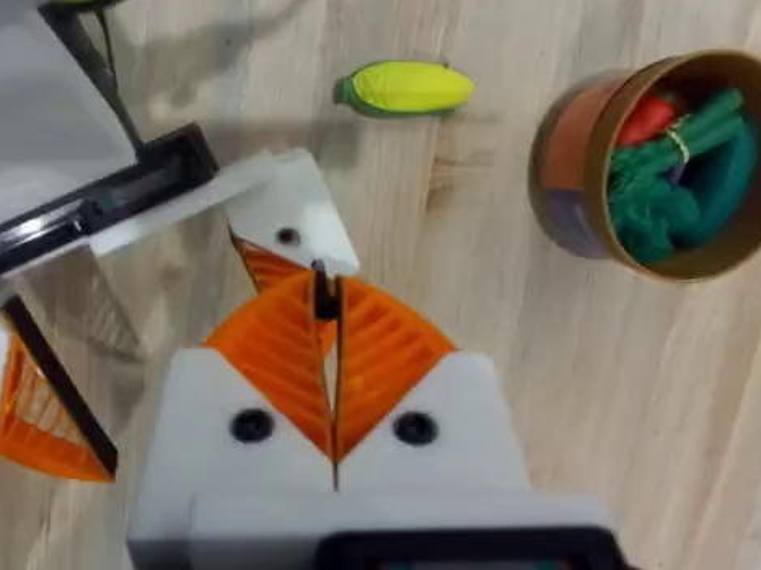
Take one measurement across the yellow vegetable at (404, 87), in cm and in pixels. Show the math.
True span ≈ 3.4 cm
Opposite edges: (404, 61), (404, 116)
Span in the image = 116 - 61 = 55 px
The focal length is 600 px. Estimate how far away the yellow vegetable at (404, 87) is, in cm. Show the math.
Distance = focal length * true span / span in the image = 600 * 3.4 / 55 = 37.1 cm
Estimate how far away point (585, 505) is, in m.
0.106
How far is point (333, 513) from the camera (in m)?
0.102
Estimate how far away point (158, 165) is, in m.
0.205
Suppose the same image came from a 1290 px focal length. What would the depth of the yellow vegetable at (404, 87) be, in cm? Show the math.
Distance = focal length * true span / span in the image = 1290 * 3.4 / 55 = 79.7 cm
